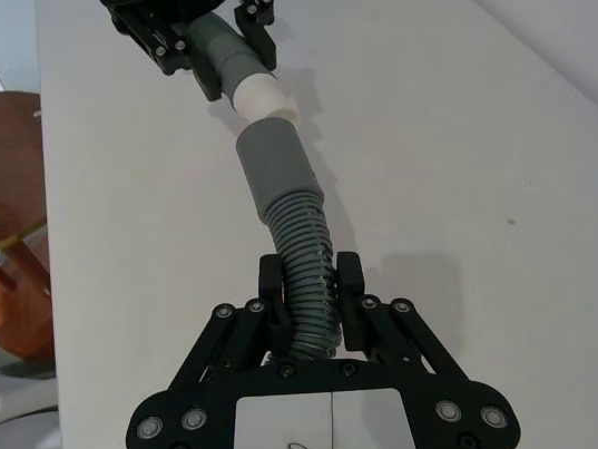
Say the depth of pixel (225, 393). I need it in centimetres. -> I'd estimate 11.1 cm.
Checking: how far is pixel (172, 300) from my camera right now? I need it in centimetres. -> Looks like 29.6 cm.
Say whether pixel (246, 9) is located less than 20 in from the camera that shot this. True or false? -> true
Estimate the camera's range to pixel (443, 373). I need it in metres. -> Its depth is about 0.125 m.
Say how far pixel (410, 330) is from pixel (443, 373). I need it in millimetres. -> That's roughly 20 mm.
